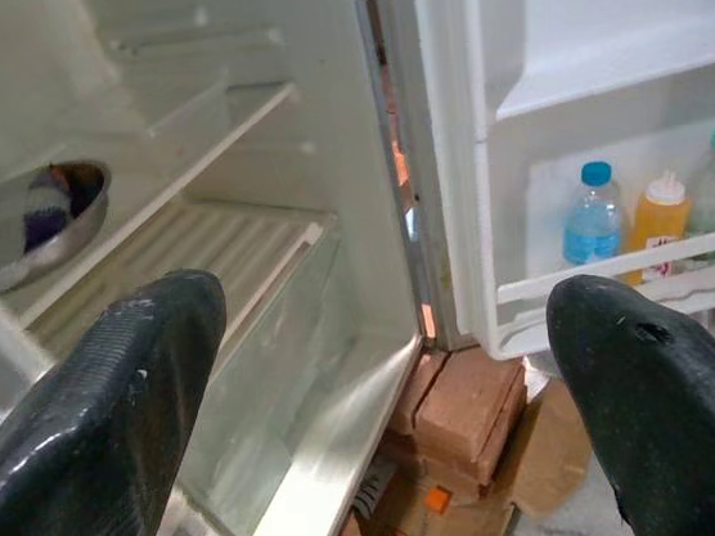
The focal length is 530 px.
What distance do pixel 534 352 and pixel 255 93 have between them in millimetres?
467

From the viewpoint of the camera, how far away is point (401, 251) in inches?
26.53

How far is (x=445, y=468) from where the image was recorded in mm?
806

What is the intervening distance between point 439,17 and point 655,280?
420 millimetres

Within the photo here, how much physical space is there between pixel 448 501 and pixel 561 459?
191 mm

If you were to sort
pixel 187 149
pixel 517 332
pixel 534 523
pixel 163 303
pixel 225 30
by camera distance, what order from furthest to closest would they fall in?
pixel 534 523, pixel 517 332, pixel 225 30, pixel 187 149, pixel 163 303

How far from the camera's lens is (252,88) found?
22.74 inches

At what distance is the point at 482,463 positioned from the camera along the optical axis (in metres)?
0.755

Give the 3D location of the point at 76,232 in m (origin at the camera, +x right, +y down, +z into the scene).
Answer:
(-0.202, -0.026, 0.369)

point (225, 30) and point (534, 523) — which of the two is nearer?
point (225, 30)

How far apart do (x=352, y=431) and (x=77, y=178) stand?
44.9 centimetres

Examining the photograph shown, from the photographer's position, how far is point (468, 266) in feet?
2.013

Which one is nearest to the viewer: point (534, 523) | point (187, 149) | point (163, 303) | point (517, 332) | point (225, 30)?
point (163, 303)

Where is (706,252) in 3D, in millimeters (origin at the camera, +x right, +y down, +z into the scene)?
(404, -18, 604)

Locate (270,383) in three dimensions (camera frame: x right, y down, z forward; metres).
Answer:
(-0.101, 0.134, 0.603)

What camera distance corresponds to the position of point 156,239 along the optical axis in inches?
25.68

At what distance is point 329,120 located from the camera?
574 mm

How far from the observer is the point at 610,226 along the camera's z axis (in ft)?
1.942

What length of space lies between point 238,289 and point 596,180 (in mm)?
403

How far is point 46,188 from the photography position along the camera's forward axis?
401 mm

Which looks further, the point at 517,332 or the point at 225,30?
the point at 517,332

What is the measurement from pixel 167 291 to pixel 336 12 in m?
0.477

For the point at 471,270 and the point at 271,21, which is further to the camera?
the point at 471,270
